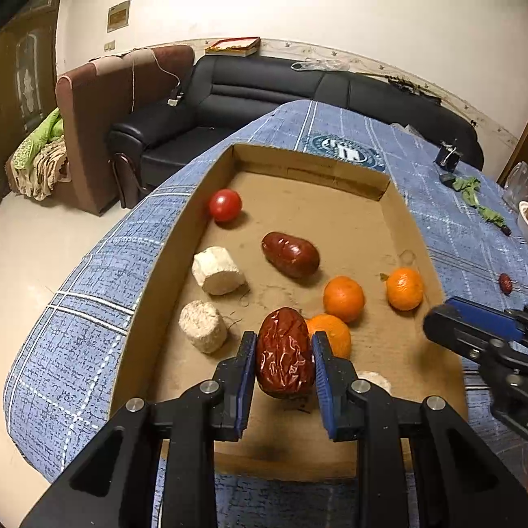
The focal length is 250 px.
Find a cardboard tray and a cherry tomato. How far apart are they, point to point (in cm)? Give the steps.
Cardboard tray: pixel (346, 208), depth ≈ 27.6 cm
Cherry tomato: pixel (226, 202), depth ≈ 20.8 cm
Difference across the image ≈ 12.2 cm
Depth difference = 27.6 − 20.8 = 6.8 cm
Distance = √(difference across the image² + depth difference²) = √(12.2² + 6.8²) = 14.0 cm
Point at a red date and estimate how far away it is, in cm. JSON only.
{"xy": [285, 358], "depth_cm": 10.2}
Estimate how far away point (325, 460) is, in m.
0.117
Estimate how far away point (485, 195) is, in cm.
46.5
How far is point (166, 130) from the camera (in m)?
1.056
